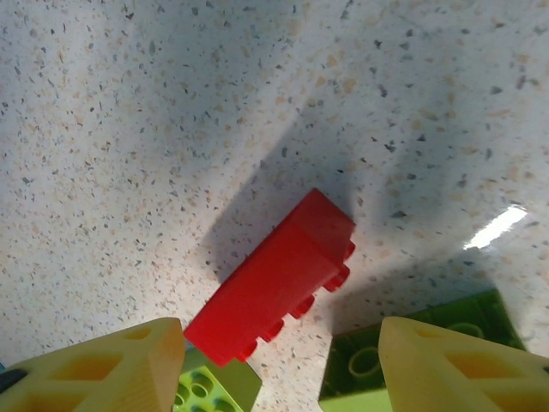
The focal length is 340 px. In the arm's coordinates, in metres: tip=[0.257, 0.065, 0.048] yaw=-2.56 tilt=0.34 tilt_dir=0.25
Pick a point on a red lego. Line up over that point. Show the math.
Red lego: pixel (300, 257)
Spot straight below the gripper: (289, 316)
Offset right in the image: about 0.004 m
Offset up in the image: about 0.020 m
Image right, in the arm's axes = (cos(yaw), sin(yaw)) = (cos(-2.56), sin(-2.56)) = (-0.836, -0.549)
Image up, in the arm's axes = (-sin(yaw), cos(yaw)) = (0.549, -0.836)
Move = offset right * image right + offset up * image up = 0.004 * (-0.836, -0.549) + 0.020 * (0.549, -0.836) = (0.008, -0.019) m
New position = tip + move = (0.257, 0.065) + (0.008, -0.019) = (0.265, 0.046) m
Length of the move = sqrt(0.008^2 + (-0.019)^2) = 0.021 m
Lined up to begin with (within 0.02 m)? 0.021 >= 0.02, so no
